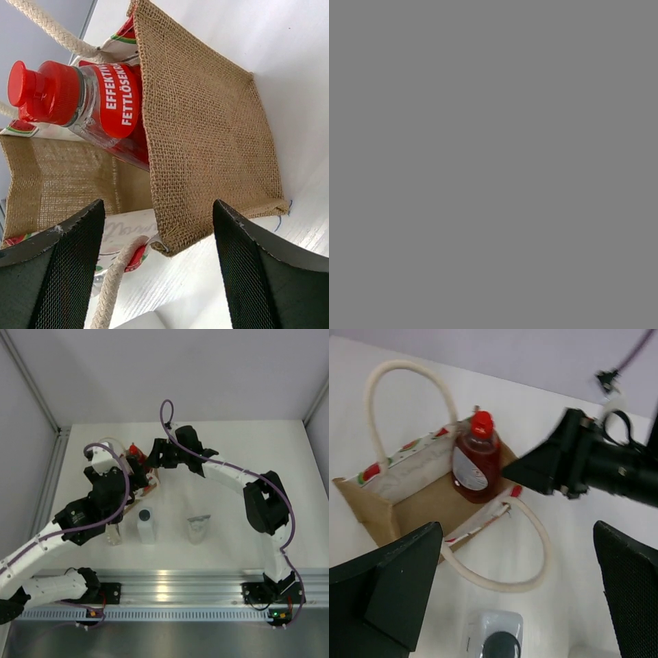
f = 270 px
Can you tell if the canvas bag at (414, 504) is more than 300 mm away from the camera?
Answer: Yep.
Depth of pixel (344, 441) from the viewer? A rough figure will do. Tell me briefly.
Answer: Estimated at 506 mm.
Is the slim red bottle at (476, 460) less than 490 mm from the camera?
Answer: Yep.
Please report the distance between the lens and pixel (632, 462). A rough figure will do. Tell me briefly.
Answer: Somewhere near 276 mm.
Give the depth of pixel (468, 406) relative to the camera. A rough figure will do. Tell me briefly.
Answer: Close to 602 mm.
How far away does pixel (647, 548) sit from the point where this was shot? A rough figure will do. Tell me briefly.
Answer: It's about 98 mm away.
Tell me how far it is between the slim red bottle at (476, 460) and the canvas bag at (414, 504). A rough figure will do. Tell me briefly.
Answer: It's about 166 mm.
